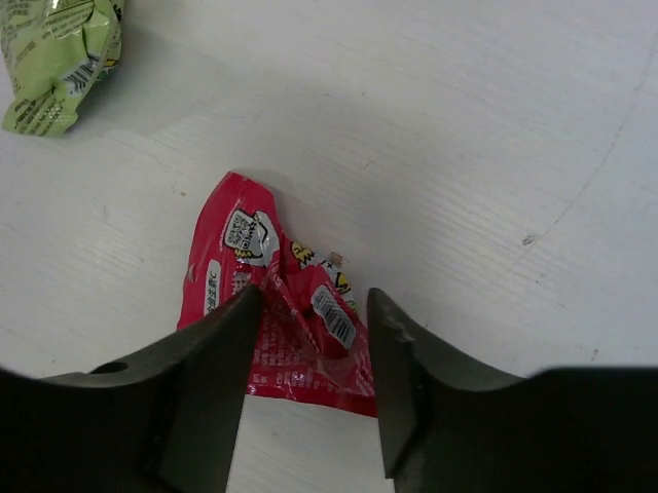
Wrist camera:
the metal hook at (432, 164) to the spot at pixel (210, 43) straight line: No metal hook in view
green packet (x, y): (57, 62)
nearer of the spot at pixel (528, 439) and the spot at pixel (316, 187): The spot at pixel (528, 439)
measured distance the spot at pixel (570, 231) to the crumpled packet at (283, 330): 112 mm
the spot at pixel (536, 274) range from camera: 151 mm
